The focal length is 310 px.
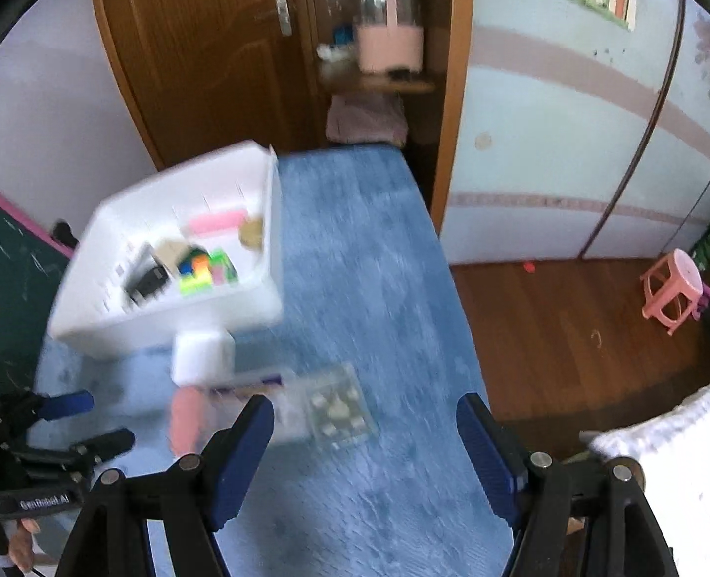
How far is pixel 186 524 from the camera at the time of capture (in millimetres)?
43

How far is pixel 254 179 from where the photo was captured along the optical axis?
39.8 centimetres

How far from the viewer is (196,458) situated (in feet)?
0.214

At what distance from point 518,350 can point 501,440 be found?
1.007 m

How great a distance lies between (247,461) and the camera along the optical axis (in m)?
0.076

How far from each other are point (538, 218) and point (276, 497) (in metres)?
1.106

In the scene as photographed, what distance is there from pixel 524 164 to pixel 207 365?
912 millimetres

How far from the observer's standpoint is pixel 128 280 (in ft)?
1.103

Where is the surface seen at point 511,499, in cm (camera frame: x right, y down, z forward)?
(3.8, 5.1, 5.5)

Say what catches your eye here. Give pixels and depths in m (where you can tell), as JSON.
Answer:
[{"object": "white pillow", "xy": [697, 457]}, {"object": "pink stool", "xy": [671, 285]}, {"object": "blue cover", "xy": [361, 275], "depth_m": 0.321}, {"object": "clear case", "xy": [311, 408]}]

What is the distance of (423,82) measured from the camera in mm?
616

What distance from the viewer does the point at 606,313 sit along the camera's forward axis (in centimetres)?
96.6

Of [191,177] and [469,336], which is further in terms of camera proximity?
[191,177]

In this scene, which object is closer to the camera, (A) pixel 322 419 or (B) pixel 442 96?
(A) pixel 322 419

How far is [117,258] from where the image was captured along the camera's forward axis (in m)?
0.381

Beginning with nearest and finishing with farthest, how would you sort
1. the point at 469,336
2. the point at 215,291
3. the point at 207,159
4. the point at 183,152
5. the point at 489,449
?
1. the point at 489,449
2. the point at 215,291
3. the point at 469,336
4. the point at 207,159
5. the point at 183,152

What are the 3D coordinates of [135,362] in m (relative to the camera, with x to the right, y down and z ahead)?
(-0.256, 0.079, 0.281)

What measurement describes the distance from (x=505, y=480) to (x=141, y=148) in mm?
1640
